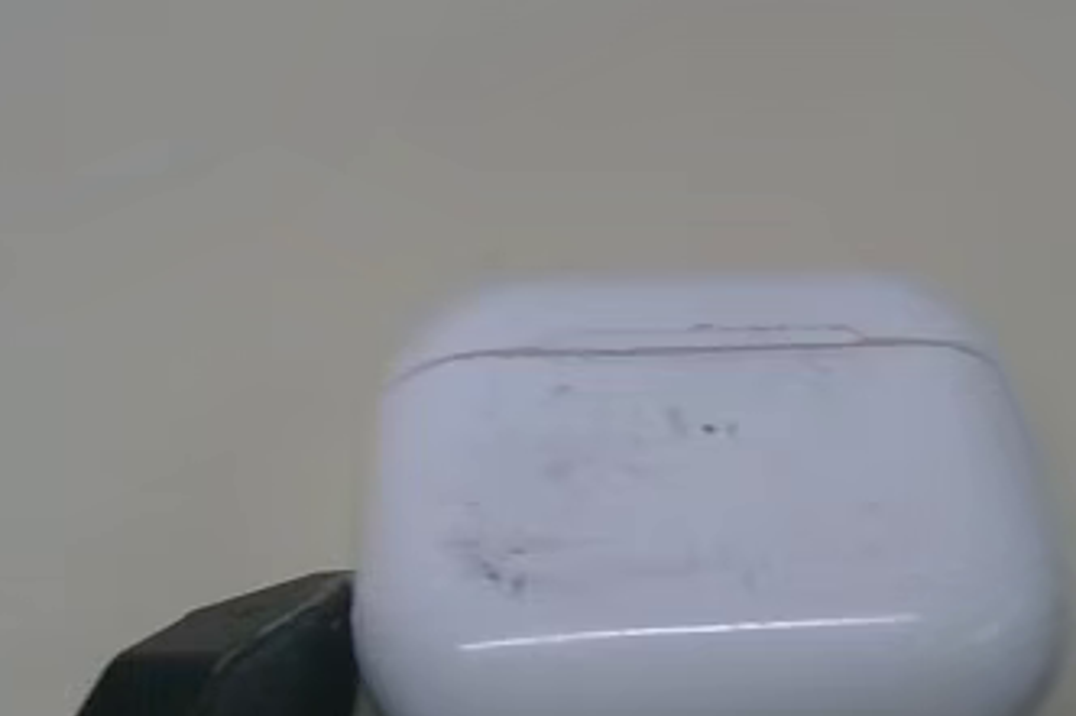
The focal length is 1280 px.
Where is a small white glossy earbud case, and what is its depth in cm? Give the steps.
Position in the image: (711, 536)
Opposite edges: (365, 545), (1049, 530)
Size in pixels = sqrt((1049 - 365)^2 + (545 - 530)^2) = 684 px
Real size ≈ 4.9 cm
Depth = focal length * real size / size in pixels = 1280 * 4.9 / 684 = 9.2 cm
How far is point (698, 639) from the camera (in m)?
0.09
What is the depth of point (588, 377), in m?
0.10
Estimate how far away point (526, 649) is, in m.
0.08
